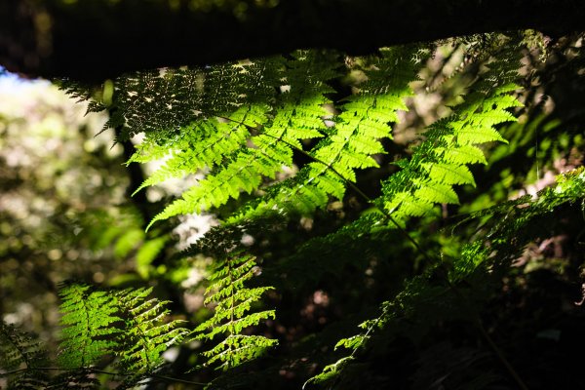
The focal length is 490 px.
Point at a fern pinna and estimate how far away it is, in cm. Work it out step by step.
Location: (234, 313)
Endpoints: (233, 366), (235, 253)
Apparent size = sqrt((235 - 233)**2 + (366 - 253)**2) = 113 px
Real size ~ 14.0 cm
Depth = focal length * real size / apparent size = 490 * 14.0 / 113 = 60.7 cm
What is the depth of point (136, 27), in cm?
35.3
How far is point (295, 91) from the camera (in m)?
0.593
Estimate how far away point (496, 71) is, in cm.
59.0
